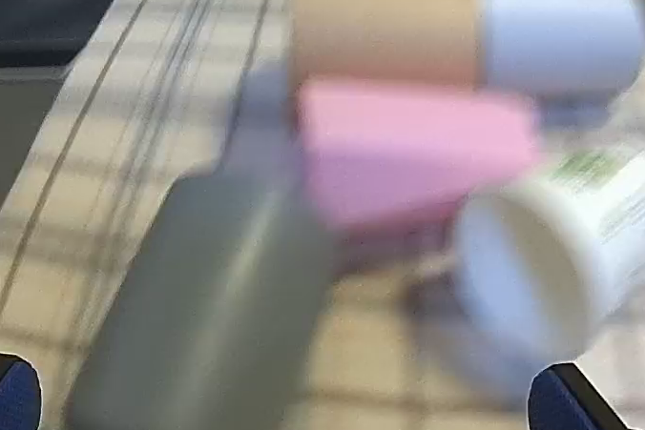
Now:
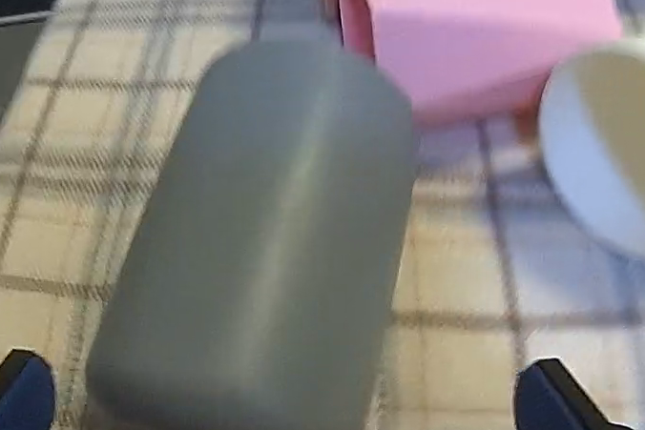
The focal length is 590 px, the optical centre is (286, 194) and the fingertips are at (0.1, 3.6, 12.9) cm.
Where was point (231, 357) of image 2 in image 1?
[173, 414]
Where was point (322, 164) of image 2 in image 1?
[253, 278]
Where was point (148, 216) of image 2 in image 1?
[122, 291]
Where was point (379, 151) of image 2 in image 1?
[299, 271]
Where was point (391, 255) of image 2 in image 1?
[303, 348]
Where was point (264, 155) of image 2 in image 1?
[208, 266]
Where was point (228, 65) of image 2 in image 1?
[188, 187]
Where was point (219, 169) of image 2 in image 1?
[172, 271]
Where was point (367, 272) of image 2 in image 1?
[281, 360]
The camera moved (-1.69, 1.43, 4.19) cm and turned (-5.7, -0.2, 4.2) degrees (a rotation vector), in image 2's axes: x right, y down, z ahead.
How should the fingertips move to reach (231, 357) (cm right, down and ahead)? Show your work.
Match in image 1: (173, 414)
Lens distortion: too large to triangulate
Depth by eye ≈ 11.3 cm
Right of the camera = (x − centre x) × depth ÷ focal length = (231 − 286) × 11.3 ÷ 590 = -1.1 cm
Down from the camera = (y − centre y) × depth ÷ focal length = (357 − 194) × 11.3 ÷ 590 = 3.1 cm
Offset = (right, down, depth) − fingertips = (-1.1, 3.1, 11.3) − (0.1, 3.6, 12.9) = (-1.2, -0.5, -1.6) cm
Would the fingertips close on that exact spot? yes
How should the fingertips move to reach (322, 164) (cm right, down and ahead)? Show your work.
Match in image 1: (253, 278)
Lens distortion: small
With the camera's turn undone = (253, 278) rotated by (5.7, 0.2, -4.2) degrees = (259, 221)
Shift in x = 259 − 322 = -63 px
Pixels from centre = 259 − 286 = -27 px
Depth = (focal length × move right − pixels from centre × move ahead) ÷ shift = (590 × (-1.69) − (-27) × 4.19) ÷ (-63) = (-997.1 − (-113.13)) ÷ (-63) = -883.97 ÷ (-63) = 14.0 cm
Right of the camera = (x − centre x) × depth ÷ focal length = (322 − 286) × 14.0 ÷ 590 = 0.9 cm
Down from the camera = (y − centre y) × depth ÷ focal length = (164 − 194) × 14.0 ÷ 590 = -0.7 cm
Offset = (right, down, depth) − fingertips = (0.9, -0.7, 14.0) − (0.1, 3.6, 12.9) = (0.8, -4.3, 1.1) cm
Would the fingertips close on that exact spot? no
